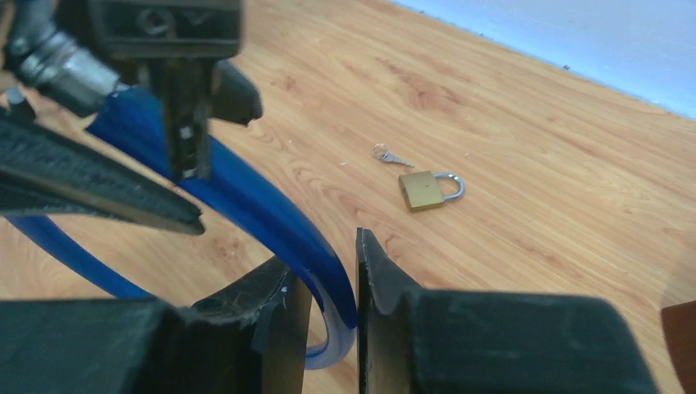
<question>Relative to where the hand is now, is the small brass padlock near column 422, row 188 left or right?</question>
<answer>right</answer>
<question>Relative to where the hand is now, is the tiny loose key near column 389, row 156 left or right?</question>
<answer>right</answer>
<question>What's the remaining forward stroke to the small brass padlock near column 422, row 188, in centimeters? Leave out the unit.</question>
<answer>12.8</answer>
<question>Looking down the gripper's axis, how far ahead of the tips is the tiny loose key near column 389, row 156, in centimeters? Leave out the unit.</question>
<answer>17.5</answer>
